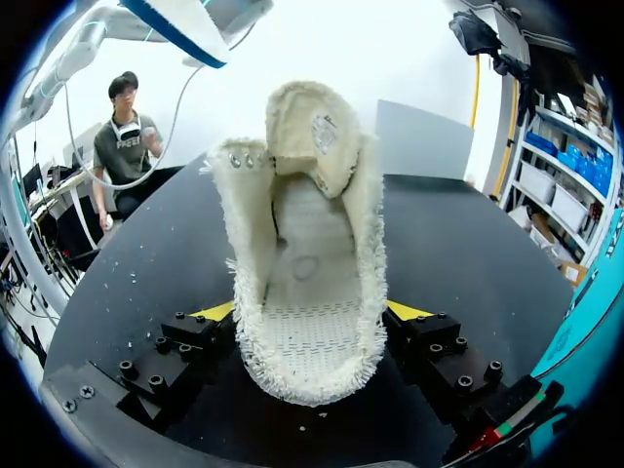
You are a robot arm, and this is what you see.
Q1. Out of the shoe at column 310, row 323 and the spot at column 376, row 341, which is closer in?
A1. The spot at column 376, row 341

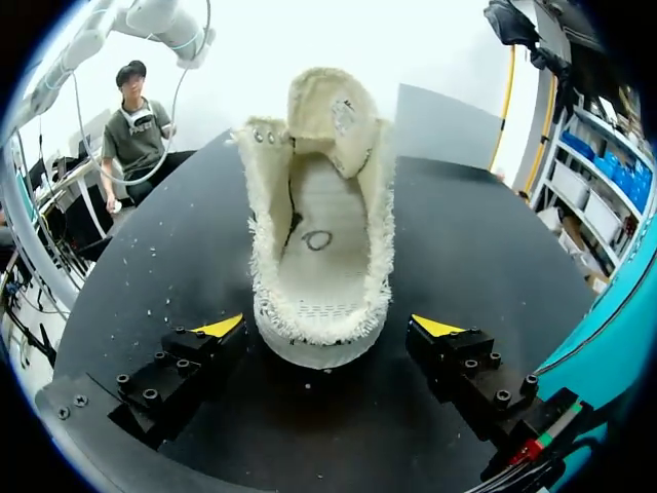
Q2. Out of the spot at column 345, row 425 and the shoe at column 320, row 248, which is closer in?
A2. The spot at column 345, row 425

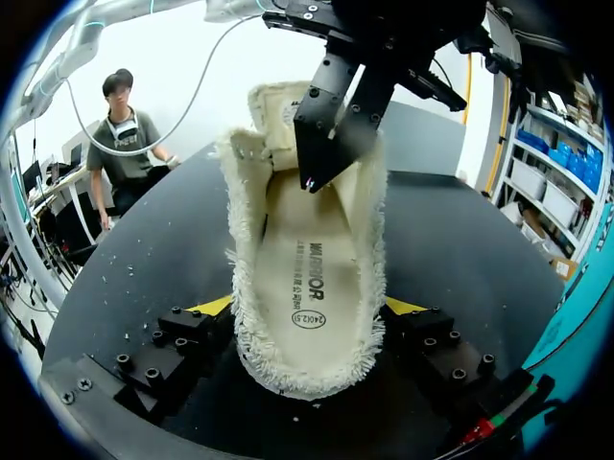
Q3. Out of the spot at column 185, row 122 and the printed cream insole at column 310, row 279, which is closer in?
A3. The printed cream insole at column 310, row 279

